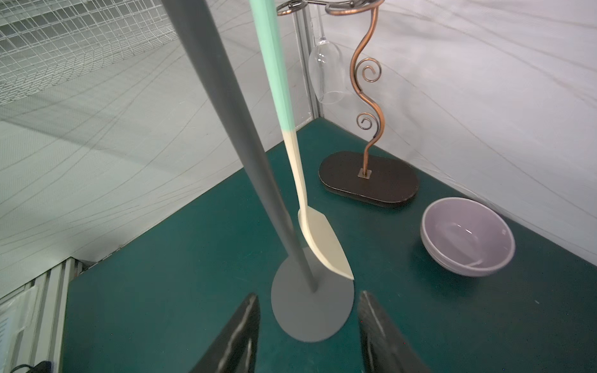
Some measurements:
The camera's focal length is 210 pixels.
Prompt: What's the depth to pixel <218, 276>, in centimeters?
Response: 42.5 centimeters

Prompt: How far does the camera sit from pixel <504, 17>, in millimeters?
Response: 262 millimeters

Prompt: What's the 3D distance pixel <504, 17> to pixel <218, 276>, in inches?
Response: 22.8 inches

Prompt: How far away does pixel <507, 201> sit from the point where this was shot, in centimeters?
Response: 38.2 centimeters

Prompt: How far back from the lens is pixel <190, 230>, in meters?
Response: 0.513 meters

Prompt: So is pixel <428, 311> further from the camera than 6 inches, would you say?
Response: yep

